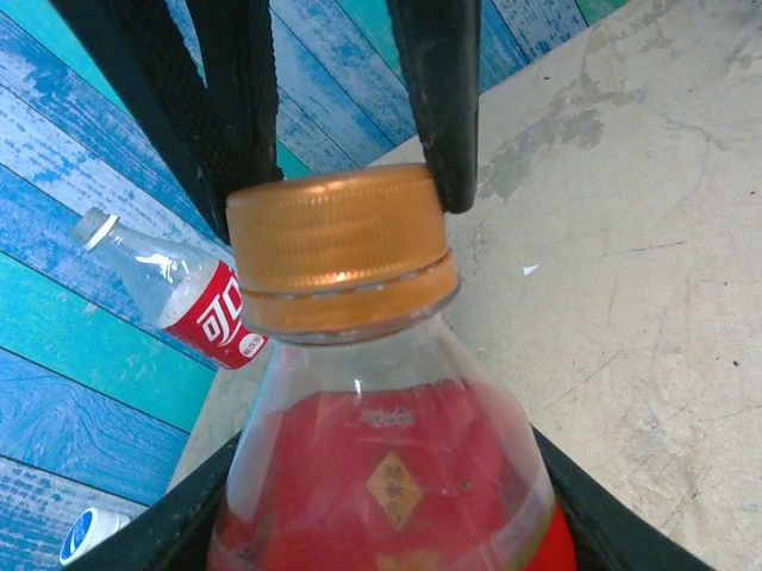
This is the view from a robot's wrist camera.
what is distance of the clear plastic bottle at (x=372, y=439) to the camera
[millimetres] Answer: 62 mm
